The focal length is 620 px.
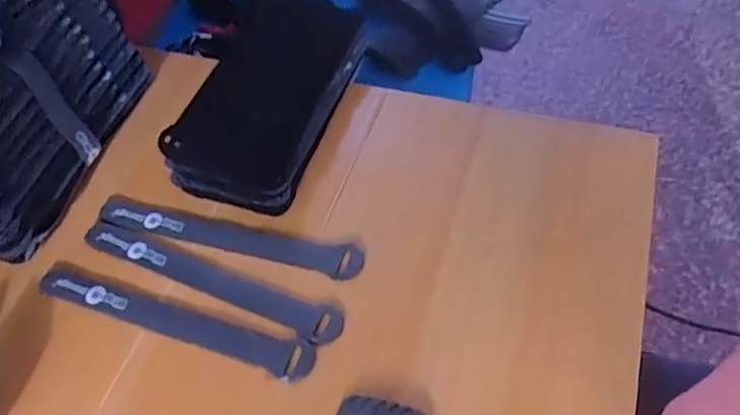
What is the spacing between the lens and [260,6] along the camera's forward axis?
881 mm

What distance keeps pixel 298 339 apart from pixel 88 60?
12.03 inches

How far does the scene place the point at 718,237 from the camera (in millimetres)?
1026

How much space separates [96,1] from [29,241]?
22.6 cm

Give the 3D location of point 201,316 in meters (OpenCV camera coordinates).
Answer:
(-0.112, 0.072, 0.407)

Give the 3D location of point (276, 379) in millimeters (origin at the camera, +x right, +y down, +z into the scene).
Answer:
(-58, 106, 380)

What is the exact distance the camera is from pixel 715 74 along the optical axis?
1.379 metres

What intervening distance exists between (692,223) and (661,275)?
0.142 m

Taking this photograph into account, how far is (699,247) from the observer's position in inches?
39.88

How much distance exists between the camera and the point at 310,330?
1.282 ft

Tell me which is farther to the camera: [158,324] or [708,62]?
[708,62]

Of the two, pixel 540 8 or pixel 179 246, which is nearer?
pixel 179 246

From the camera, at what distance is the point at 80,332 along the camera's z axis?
0.413 meters

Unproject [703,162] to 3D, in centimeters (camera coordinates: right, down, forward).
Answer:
(62.4, -8.5, 115.2)

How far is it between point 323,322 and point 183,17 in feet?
2.237

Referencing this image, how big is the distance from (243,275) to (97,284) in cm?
10.5

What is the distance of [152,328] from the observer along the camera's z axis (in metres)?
0.408

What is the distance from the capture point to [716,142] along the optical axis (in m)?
1.205

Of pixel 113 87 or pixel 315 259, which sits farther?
pixel 113 87

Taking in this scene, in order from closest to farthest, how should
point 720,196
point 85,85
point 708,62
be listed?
point 85,85, point 720,196, point 708,62

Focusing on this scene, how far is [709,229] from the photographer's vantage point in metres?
1.036

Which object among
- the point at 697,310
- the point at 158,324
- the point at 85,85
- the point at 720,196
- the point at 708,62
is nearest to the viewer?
the point at 158,324

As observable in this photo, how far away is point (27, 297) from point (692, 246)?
96.5 centimetres
